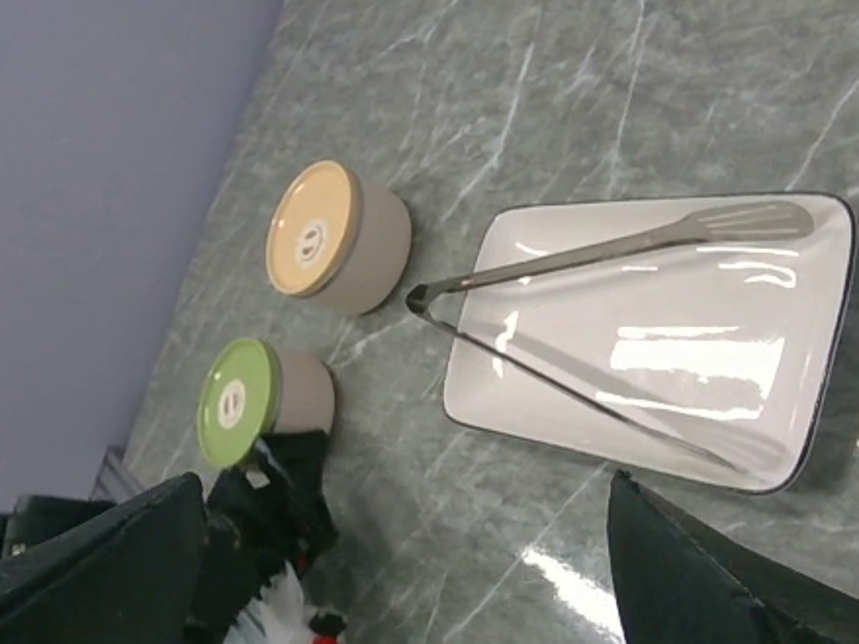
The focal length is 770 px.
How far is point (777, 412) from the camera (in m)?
0.375
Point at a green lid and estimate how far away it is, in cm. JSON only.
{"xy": [239, 402], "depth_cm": 62.5}
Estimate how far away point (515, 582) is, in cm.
49.8
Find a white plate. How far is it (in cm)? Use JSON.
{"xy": [709, 341], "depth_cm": 41.7}
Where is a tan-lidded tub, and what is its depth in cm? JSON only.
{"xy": [339, 235], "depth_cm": 59.5}
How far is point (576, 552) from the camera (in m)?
0.469
